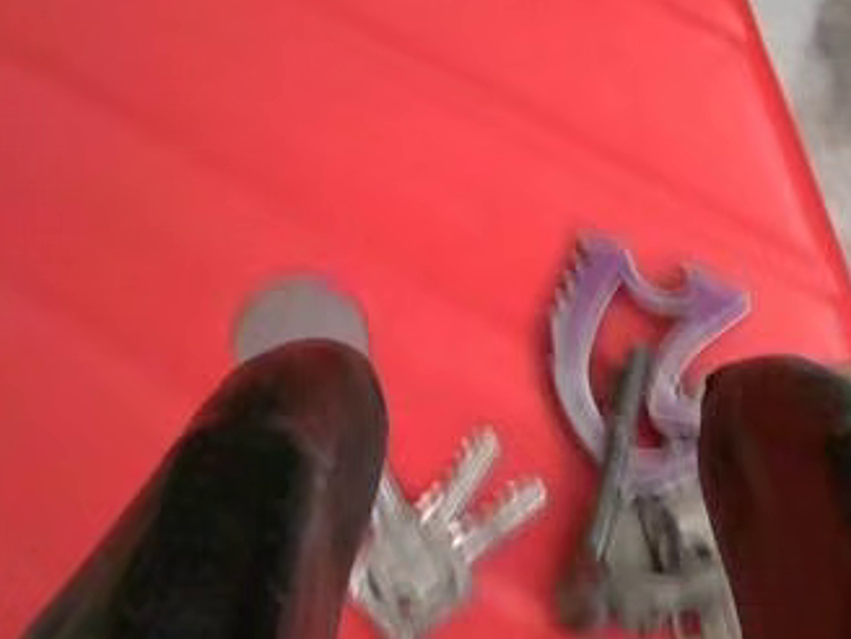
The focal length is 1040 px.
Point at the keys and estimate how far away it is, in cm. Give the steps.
Location: (442, 541)
Opposite edges: (366, 614), (499, 451)
Apparent size = sqrt((499 - 366)^2 + (614 - 451)^2) = 210 px
Physical size: about 4.7 cm
Depth = focal length * physical size / apparent size = 1040 * 4.7 / 210 = 23.3 cm
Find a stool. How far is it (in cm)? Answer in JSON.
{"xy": [55, 227], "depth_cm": 25.7}
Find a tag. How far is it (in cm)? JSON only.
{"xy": [629, 333], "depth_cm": 25.0}
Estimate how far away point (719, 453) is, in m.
0.10
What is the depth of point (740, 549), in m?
0.09
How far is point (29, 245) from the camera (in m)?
0.26
